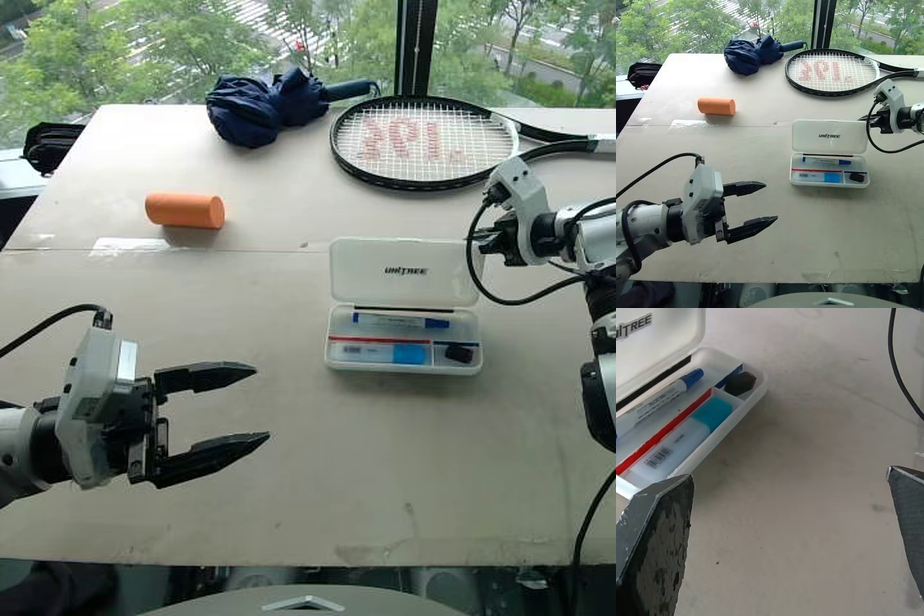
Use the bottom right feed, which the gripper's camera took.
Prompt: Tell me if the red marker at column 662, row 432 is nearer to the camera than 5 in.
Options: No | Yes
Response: No

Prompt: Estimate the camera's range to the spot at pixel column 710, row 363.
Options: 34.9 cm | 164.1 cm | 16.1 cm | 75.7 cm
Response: 34.9 cm

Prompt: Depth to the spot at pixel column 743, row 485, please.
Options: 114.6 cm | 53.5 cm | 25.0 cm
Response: 25.0 cm

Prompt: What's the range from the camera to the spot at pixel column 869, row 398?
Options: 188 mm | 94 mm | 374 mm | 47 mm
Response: 374 mm

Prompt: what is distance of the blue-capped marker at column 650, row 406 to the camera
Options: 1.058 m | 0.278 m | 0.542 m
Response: 0.278 m

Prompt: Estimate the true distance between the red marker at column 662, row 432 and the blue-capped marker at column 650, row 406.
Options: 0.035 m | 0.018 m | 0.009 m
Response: 0.035 m

